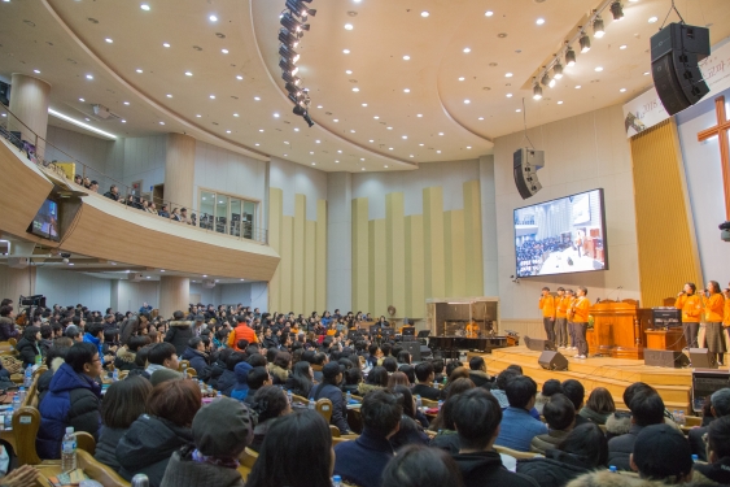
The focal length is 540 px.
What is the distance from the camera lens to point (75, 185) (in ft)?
41.1

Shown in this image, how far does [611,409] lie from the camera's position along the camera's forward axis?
409 cm

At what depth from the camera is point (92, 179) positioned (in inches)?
724

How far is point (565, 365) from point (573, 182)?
885cm

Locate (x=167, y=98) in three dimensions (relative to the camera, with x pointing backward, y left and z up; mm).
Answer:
(-15629, 5766, 4246)

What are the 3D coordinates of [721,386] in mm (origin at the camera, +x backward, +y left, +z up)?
(-6419, -4235, -1695)

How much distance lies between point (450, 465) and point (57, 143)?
66.3 feet

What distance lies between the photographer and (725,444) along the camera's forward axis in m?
2.34

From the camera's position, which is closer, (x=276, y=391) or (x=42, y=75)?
(x=276, y=391)

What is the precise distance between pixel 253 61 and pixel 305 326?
27.5 feet

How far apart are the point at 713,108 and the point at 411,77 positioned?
23.1ft

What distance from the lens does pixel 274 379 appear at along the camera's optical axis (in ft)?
18.9

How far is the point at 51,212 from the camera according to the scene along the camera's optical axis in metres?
11.4

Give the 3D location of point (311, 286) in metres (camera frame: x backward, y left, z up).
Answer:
(-22.71, 2.26, -1.82)

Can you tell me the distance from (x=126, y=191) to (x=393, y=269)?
35.8 feet

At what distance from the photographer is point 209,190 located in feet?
64.7

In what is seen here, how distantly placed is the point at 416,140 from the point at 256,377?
633 inches

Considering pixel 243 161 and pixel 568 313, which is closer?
pixel 568 313

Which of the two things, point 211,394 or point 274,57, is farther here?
point 274,57

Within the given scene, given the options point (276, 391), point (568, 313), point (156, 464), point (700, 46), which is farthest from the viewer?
point (568, 313)

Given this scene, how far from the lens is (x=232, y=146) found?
19957mm

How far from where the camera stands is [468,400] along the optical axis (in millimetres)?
2139

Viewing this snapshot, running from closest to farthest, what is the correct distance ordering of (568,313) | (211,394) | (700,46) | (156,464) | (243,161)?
(156,464), (211,394), (700,46), (568,313), (243,161)
